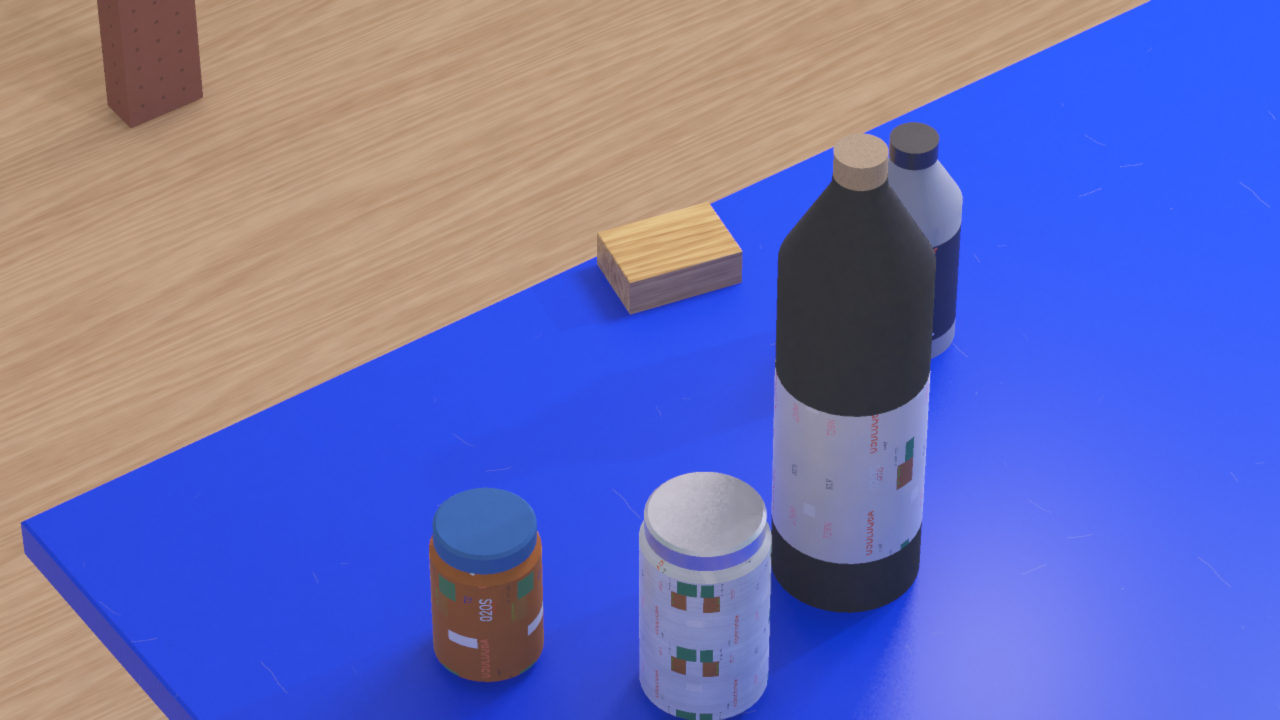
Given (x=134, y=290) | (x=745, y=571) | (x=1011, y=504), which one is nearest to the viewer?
(x=745, y=571)

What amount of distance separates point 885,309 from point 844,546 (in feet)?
0.590

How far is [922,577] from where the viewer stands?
8.712 ft

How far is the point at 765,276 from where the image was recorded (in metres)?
2.856

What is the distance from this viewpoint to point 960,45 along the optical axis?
4.102 m

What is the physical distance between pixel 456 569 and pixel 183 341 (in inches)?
51.37

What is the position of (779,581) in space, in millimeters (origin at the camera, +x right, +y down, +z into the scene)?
(82, 130, 2650)

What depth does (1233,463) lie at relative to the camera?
107.37 inches

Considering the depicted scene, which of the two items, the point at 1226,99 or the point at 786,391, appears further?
the point at 1226,99

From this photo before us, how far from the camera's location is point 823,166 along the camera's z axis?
2.937 meters

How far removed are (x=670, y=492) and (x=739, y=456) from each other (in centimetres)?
22.4

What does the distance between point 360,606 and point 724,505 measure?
10.08 inches

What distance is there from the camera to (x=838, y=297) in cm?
247.8

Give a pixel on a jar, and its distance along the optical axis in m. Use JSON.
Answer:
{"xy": [486, 585], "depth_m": 2.533}

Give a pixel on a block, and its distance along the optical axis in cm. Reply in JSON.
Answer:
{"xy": [669, 257], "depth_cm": 282.9}

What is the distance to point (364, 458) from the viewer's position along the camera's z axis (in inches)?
107.57

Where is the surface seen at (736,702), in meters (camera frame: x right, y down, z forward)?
(0.055, 0.194, 2.558)

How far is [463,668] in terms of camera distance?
258.2 cm
